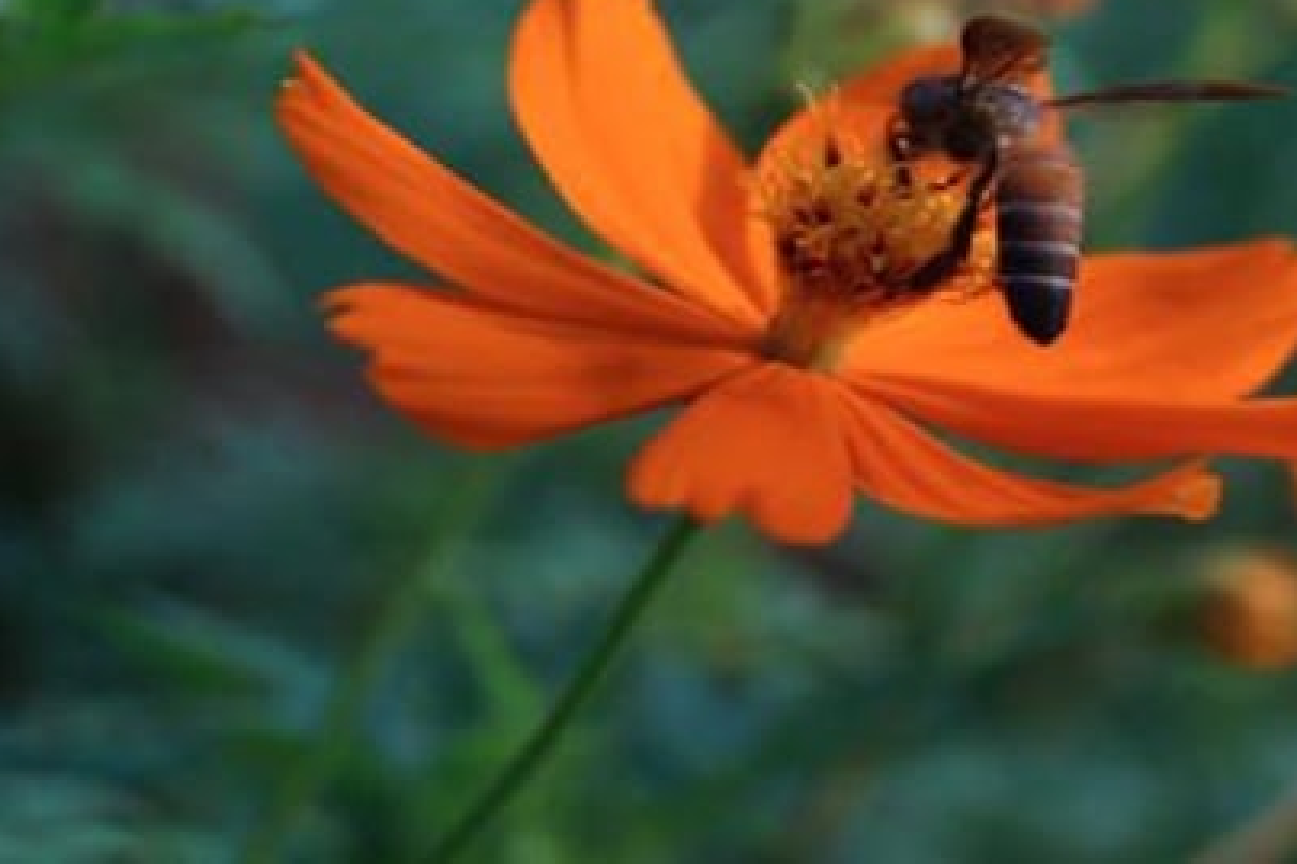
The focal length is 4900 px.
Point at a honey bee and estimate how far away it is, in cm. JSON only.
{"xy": [1019, 162], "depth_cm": 21.9}
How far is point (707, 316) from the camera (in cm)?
22.0
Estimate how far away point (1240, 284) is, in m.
0.224
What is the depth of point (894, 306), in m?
0.227
